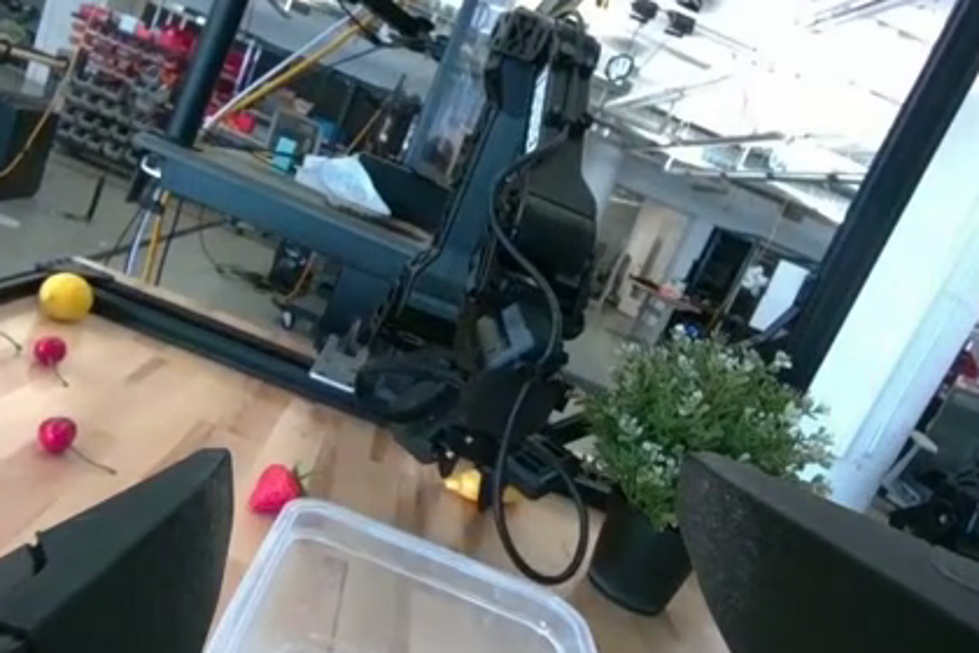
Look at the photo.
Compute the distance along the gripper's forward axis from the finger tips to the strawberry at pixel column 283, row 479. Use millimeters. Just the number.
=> 365
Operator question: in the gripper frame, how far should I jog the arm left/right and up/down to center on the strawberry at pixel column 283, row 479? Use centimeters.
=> 8.7 to the left and 20.7 down
